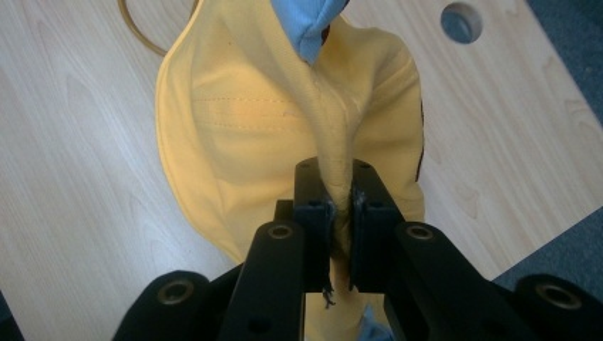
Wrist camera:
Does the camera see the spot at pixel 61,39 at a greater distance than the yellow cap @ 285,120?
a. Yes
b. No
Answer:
a. Yes
